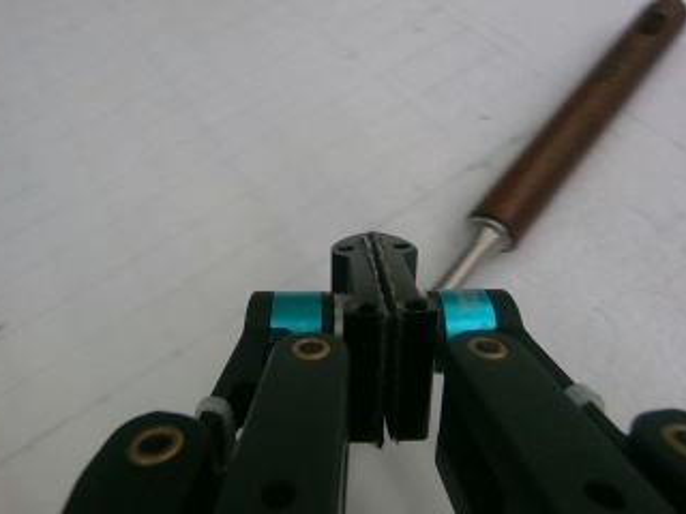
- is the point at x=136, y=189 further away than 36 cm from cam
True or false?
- false
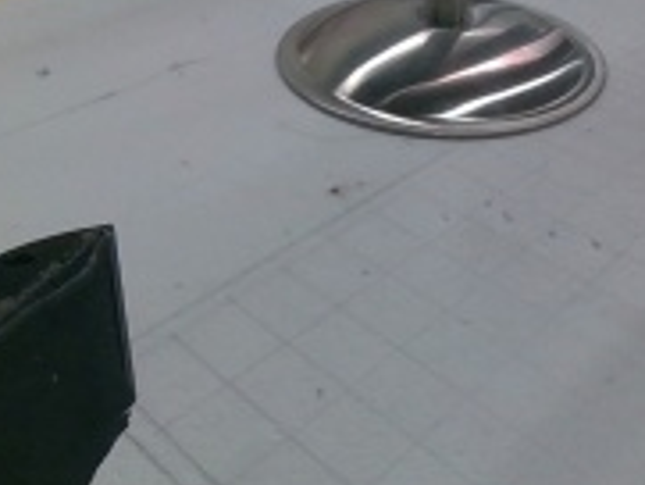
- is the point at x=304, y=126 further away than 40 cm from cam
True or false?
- false
